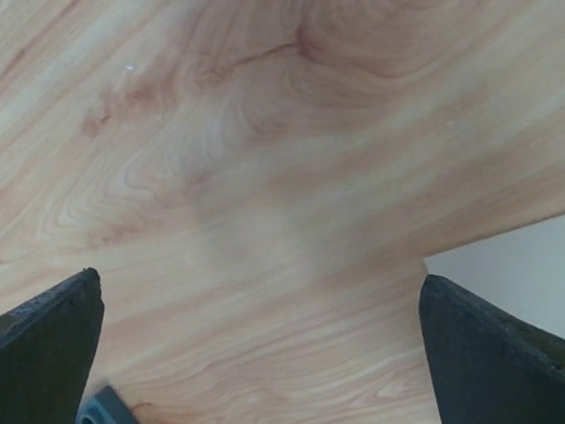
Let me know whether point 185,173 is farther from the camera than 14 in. no
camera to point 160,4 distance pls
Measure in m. 0.180
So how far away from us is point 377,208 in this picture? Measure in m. 0.168
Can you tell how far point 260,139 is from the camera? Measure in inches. 7.0
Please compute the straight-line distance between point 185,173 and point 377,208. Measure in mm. 67
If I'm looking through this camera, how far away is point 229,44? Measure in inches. 6.8
